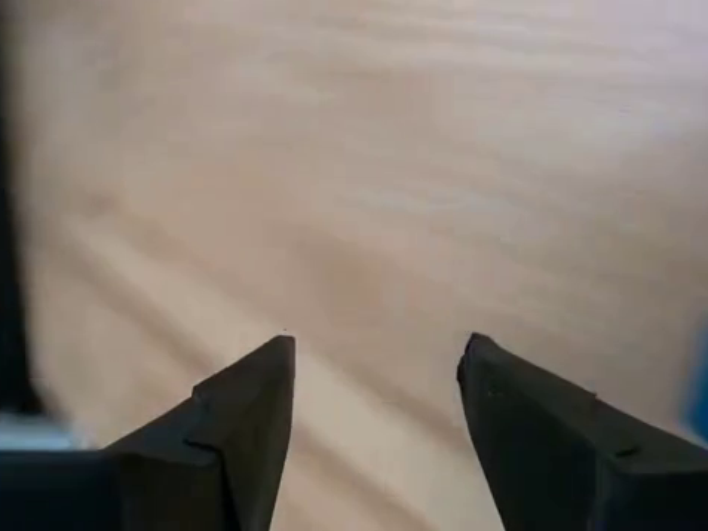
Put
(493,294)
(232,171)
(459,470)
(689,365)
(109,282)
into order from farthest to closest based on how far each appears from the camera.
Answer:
(109,282) → (232,171) → (459,470) → (493,294) → (689,365)

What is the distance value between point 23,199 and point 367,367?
37.3 centimetres

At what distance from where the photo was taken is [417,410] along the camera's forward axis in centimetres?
17.6

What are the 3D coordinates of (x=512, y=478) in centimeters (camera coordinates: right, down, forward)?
(2.7, 3.6, 8.2)

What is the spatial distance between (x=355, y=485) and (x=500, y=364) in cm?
14.3

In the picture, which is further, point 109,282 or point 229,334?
point 109,282

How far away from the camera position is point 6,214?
1.366 feet

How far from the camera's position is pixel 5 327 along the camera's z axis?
46.4 centimetres

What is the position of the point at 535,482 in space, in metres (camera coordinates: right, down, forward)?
(0.028, 0.034, 0.075)

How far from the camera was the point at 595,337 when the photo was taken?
133mm

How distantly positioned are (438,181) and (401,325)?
5.3 centimetres

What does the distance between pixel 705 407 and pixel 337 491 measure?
149 mm

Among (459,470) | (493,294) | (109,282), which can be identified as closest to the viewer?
(493,294)

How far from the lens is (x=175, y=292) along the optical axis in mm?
267

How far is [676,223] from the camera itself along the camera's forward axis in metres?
0.116

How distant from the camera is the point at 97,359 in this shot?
369mm

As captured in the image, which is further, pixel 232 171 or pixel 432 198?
pixel 232 171

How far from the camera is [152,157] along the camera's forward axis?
0.252 m

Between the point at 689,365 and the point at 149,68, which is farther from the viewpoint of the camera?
the point at 149,68

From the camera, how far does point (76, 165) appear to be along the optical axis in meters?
0.314

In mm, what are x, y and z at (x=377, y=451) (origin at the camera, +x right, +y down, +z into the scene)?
(9, 75, 193)

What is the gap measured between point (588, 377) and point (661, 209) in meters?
0.049

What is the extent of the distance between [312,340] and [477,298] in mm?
79
